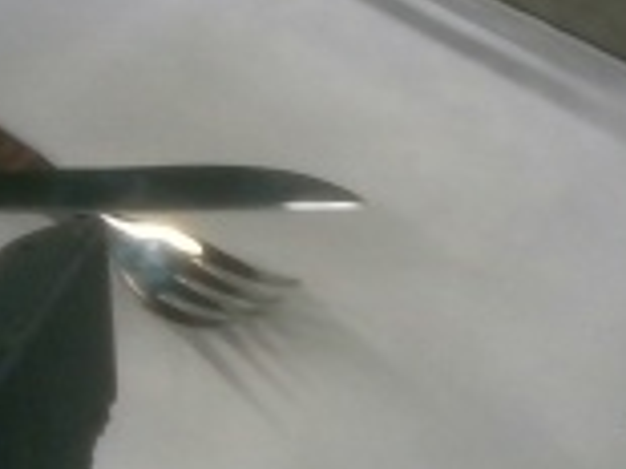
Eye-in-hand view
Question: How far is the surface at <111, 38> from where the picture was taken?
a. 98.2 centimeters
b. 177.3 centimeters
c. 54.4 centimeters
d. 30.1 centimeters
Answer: d

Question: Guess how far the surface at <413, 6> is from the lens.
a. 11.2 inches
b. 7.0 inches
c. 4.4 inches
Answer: a

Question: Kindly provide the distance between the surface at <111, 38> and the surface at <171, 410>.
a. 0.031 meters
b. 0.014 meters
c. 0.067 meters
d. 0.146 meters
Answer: d

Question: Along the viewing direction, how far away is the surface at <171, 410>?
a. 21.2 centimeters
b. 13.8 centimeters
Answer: a

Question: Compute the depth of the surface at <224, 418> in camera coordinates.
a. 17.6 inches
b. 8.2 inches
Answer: b

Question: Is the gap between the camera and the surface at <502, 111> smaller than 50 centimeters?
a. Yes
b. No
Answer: a

